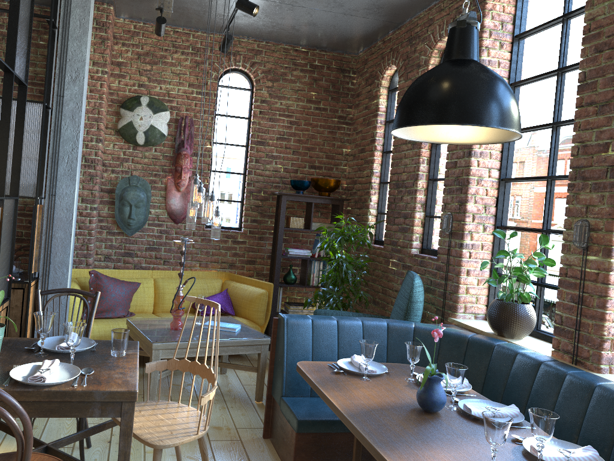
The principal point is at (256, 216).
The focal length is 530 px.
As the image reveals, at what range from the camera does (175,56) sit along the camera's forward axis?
5.58 meters

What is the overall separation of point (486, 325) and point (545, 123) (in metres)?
1.39

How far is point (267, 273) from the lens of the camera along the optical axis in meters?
5.88

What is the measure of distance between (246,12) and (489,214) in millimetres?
2334

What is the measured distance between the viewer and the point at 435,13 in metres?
4.40

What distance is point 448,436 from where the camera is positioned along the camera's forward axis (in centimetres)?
206

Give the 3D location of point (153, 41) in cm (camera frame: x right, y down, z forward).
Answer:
(-108, -183, 554)

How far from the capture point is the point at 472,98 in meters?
2.00

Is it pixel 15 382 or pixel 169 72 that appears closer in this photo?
pixel 15 382

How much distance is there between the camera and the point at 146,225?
5577 millimetres

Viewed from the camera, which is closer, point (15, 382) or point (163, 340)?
point (15, 382)

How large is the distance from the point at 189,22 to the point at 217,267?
258 centimetres

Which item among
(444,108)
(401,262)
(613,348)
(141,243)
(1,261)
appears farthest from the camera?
(141,243)

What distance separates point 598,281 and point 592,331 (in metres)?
0.25

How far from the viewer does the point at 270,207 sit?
587 cm

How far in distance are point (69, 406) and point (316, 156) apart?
4.38 m

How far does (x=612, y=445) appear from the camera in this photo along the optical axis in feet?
7.38

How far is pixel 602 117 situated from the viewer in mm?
2693

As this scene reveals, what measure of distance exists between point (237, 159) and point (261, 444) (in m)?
3.29

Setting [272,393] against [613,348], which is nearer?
[613,348]

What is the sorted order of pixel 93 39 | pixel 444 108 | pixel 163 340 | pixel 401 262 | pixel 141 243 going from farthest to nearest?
pixel 141 243, pixel 93 39, pixel 401 262, pixel 163 340, pixel 444 108

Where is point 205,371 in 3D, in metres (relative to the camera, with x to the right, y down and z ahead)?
(-0.26, 0.78, 2.66)

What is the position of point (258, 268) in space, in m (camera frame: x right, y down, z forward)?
(0.02, 0.57, 5.85)
